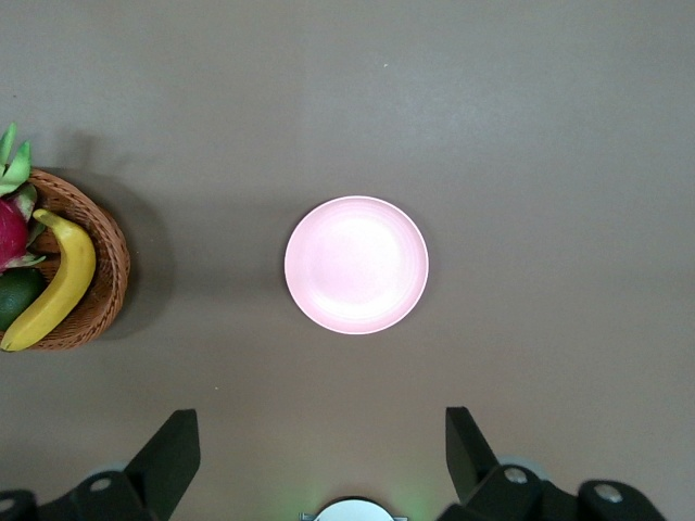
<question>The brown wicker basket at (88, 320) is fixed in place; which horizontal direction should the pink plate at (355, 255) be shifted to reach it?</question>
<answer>left</answer>
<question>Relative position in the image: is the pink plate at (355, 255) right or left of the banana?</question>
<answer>right</answer>
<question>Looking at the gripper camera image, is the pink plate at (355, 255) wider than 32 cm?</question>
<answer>no</answer>
